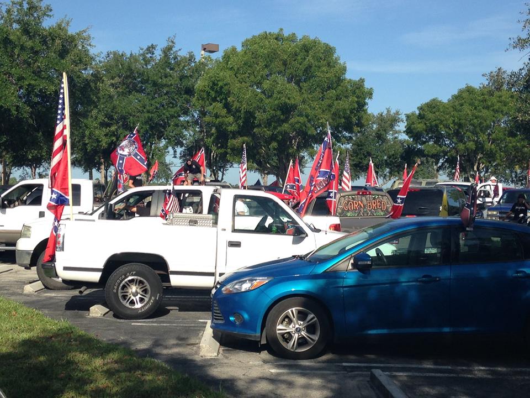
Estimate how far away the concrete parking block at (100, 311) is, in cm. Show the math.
Opposite edges: (88, 310), (109, 311)
Actual size ≈ 30.4 cm
Size in pixels = √((109 - 88)² + (311 - 310)²) = 21 px
Focal length ≈ 680 px
Depth = focal length · actual size / size in pixels = 680 · 30.4 / 21 = 984.4 cm
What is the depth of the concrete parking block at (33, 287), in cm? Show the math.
Opposite edges: (23, 292), (43, 285)
Actual size ≈ 39.3 cm
Size in pixels = √((43 - 23)² + (292 - 285)²) = 21 px
Depth = focal length · actual size / size in pixels = 680 · 39.3 / 21 = 1272.6 cm
